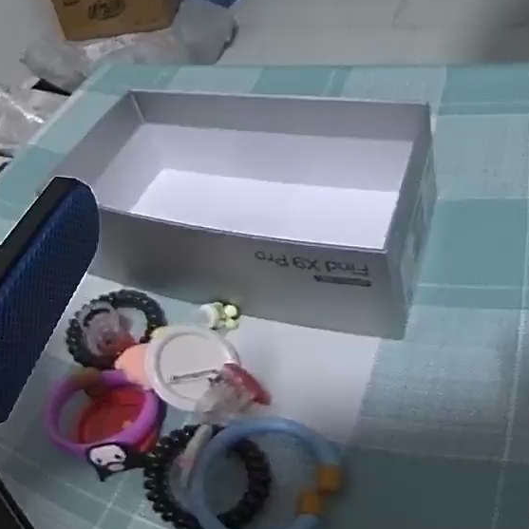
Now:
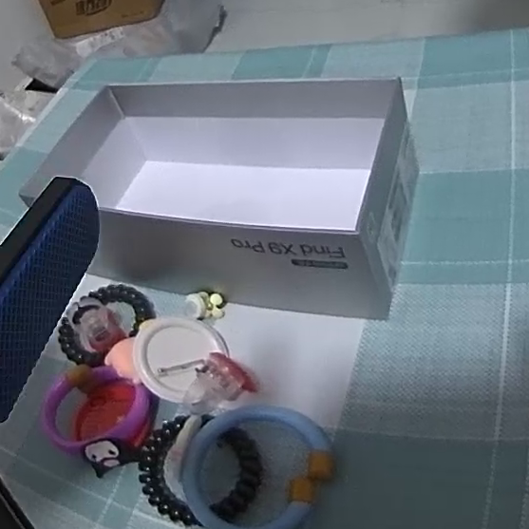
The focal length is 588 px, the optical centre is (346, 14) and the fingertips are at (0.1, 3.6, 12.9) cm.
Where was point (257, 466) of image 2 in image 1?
[265, 478]
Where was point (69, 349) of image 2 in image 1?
[76, 351]
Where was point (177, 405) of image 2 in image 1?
[187, 413]
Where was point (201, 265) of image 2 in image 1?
[218, 275]
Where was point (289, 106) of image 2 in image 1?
[311, 124]
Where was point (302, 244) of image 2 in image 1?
[327, 260]
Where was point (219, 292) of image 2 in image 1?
[234, 304]
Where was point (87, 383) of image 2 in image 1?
[94, 386]
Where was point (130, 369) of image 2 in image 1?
[141, 376]
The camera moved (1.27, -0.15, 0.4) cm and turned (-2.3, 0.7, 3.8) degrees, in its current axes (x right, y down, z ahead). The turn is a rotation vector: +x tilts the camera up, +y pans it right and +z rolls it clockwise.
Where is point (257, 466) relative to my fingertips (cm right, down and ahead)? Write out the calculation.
Same point in image 1: (265, 478)
Lens distortion: too large to triangulate
Estimated depth ≈ 17.4 cm
Right of the camera ≈ -3.4 cm
Down from the camera ≈ 17.3 cm
From the fingertips = (right, down, depth) − fingertips = (-3.4, 17.3, 17.4) − (0.1, 3.6, 12.9) = (-3.5, 13.7, 4.5) cm
Between the fingers? no
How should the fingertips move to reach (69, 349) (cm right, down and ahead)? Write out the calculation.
Same point in image 1: (76, 351)
Lens distortion: too large to triangulate
Estimated depth ≈ 23.1 cm
Right of the camera ≈ -13.6 cm
Down from the camera ≈ 16.5 cm
From the fingertips = (right, down, depth) − fingertips = (-13.6, 16.5, 23.1) − (0.1, 3.6, 12.9) = (-13.7, 12.9, 10.2) cm
Between the fingers? no
